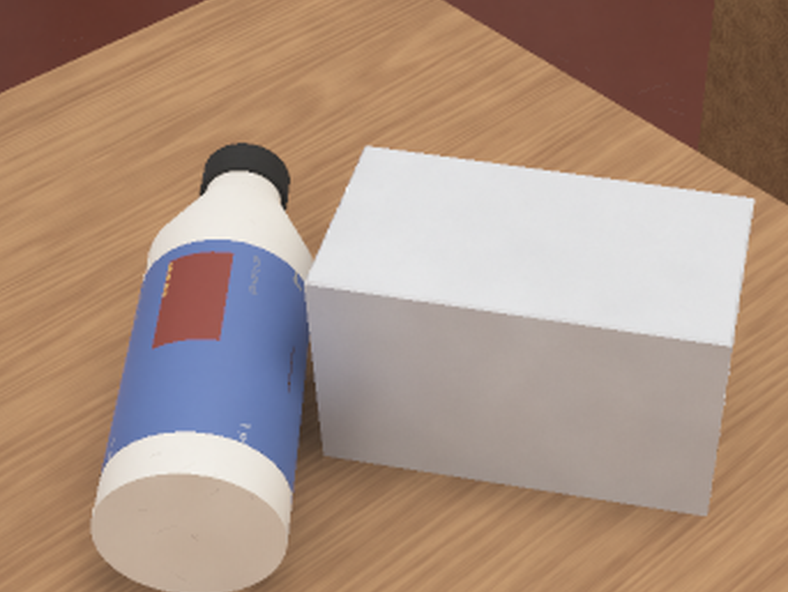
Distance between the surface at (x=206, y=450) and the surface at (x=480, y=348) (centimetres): 8
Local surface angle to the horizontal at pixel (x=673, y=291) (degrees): 0
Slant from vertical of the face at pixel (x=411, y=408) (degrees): 0
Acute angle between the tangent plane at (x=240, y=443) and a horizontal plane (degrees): 35
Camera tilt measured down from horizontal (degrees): 43
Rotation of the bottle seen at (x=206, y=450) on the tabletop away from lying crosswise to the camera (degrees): 88
